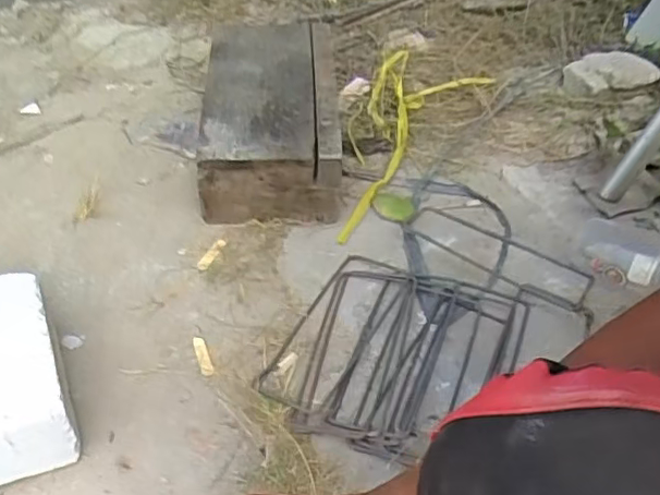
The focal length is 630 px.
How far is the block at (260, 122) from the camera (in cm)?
93.6
